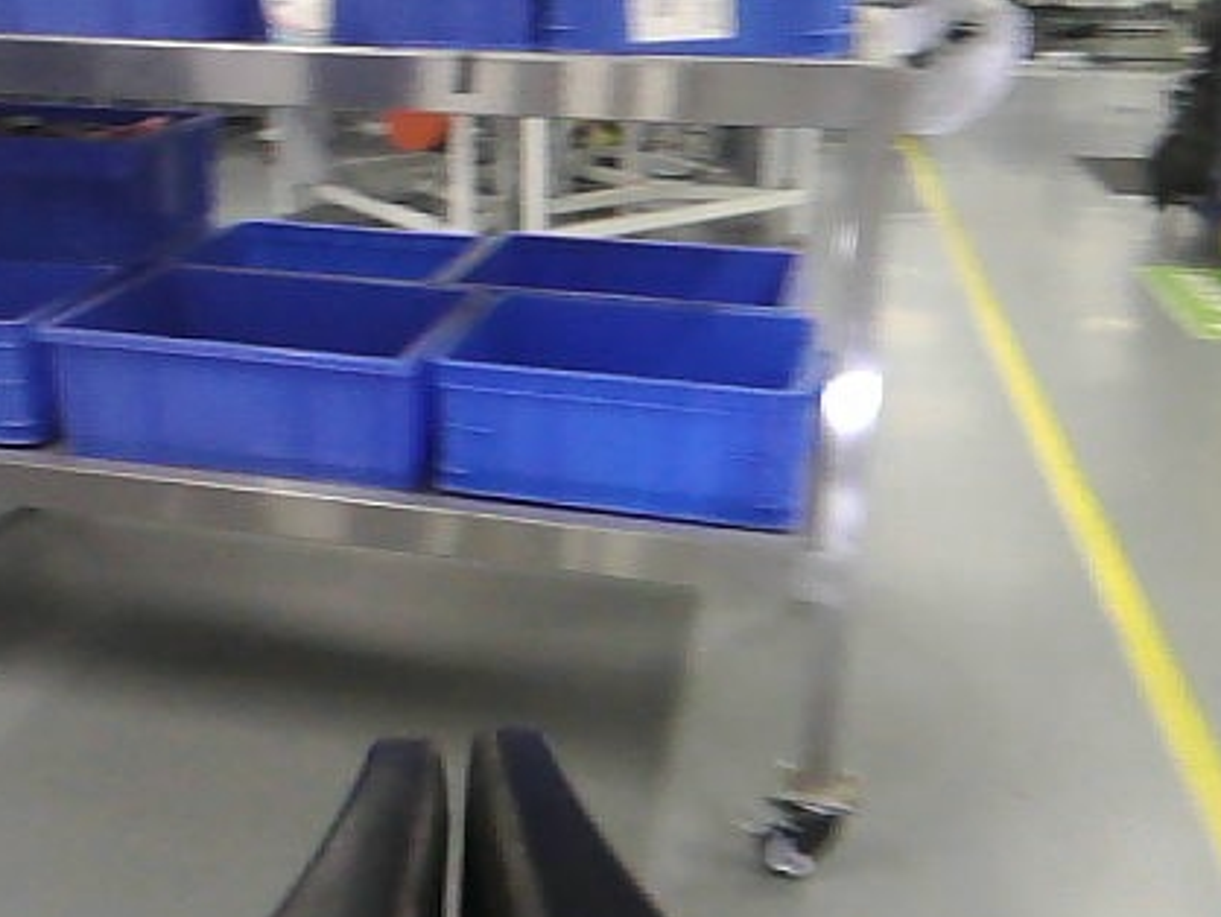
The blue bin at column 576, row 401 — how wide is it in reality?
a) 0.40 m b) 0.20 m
a
